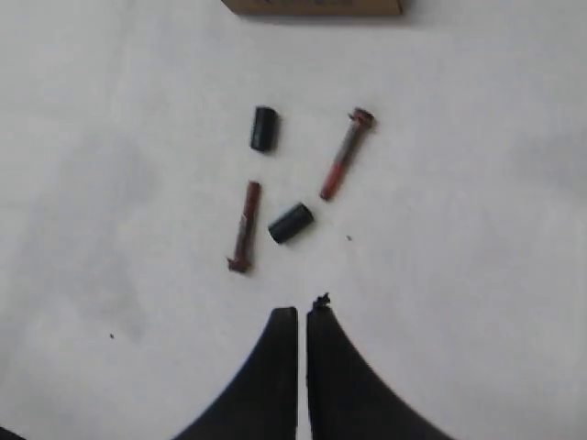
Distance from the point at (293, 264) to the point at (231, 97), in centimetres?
About 15.8 centimetres.
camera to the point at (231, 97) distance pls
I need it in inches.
About 15.8 inches.
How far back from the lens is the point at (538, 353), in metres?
About 0.303 metres.
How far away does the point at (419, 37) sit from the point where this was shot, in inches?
About 13.9 inches.
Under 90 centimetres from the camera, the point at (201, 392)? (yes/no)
Yes.
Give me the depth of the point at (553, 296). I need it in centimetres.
About 30.5 centimetres.
